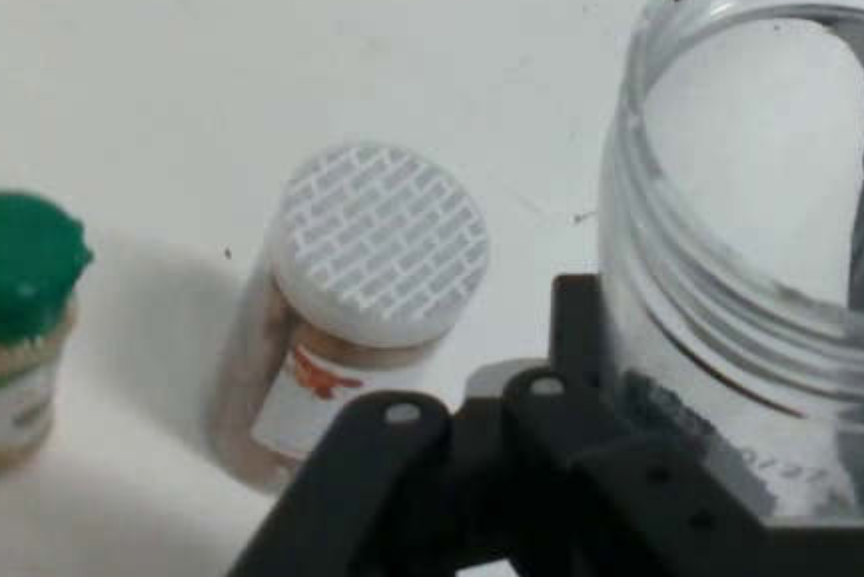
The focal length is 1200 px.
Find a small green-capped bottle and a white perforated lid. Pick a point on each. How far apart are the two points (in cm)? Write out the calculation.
Small green-capped bottle: pixel (8, 318), depth ≈ 32.2 cm
White perforated lid: pixel (368, 286), depth ≈ 34.3 cm
Difference across the image ≈ 9.1 cm
Depth difference = 34.3 - 32.2 = 2.1 cm
Straight-line distance = √(difference across the image² + depth difference²) = √(9.1² + 2.1²) = 9.3 cm
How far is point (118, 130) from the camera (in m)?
0.481
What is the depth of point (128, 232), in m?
0.456
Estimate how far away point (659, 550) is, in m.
0.103
